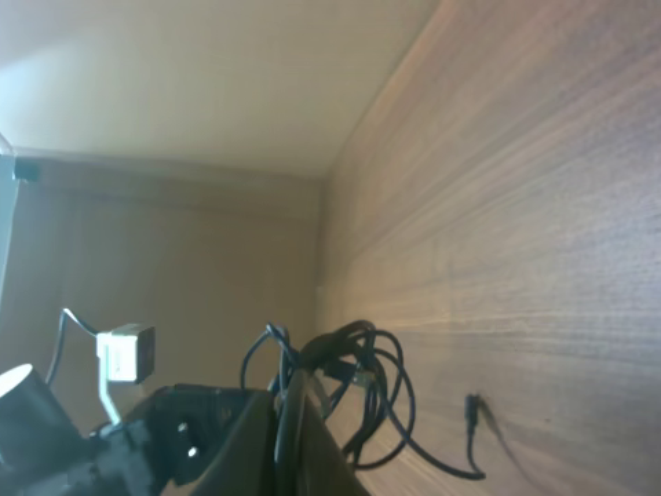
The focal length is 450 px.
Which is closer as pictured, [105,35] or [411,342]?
[411,342]

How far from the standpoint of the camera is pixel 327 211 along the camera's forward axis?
3.409 feet

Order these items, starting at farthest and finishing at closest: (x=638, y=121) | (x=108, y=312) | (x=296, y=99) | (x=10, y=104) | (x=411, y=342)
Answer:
(x=108, y=312), (x=10, y=104), (x=296, y=99), (x=411, y=342), (x=638, y=121)

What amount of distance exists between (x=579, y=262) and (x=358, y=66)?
497 millimetres

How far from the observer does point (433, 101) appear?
53.1cm

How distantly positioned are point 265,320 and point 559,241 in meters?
0.812

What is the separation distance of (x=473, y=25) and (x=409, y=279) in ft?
0.916

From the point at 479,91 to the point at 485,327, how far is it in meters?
0.218

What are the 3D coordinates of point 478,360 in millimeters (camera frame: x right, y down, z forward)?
(124, 95, 393)

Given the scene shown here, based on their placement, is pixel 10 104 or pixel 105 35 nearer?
pixel 105 35

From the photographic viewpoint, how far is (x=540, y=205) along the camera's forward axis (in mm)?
338

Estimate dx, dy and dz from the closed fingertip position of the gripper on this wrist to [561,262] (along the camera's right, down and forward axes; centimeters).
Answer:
(16.2, -2.5, 21.7)

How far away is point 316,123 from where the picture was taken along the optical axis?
858mm

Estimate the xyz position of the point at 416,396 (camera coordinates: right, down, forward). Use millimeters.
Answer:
(93, 162, 501)

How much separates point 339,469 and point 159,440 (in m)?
0.304

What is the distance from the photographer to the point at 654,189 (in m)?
0.253

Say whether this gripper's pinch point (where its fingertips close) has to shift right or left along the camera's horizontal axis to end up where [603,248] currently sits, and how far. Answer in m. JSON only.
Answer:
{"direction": "right", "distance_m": 0.170}

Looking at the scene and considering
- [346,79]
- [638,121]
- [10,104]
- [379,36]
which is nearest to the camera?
[638,121]

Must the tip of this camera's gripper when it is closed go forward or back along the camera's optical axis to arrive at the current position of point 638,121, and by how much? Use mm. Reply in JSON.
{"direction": "forward", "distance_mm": 172}

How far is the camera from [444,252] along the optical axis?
0.473 metres

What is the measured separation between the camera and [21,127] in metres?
0.934

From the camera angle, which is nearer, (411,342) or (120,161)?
(411,342)

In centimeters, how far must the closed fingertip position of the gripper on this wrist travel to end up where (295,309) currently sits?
97.6

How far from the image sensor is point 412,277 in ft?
1.783

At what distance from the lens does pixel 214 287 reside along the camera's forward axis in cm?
104.1

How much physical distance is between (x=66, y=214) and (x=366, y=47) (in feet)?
2.678

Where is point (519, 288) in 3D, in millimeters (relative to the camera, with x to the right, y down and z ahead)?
(141, 31, 351)
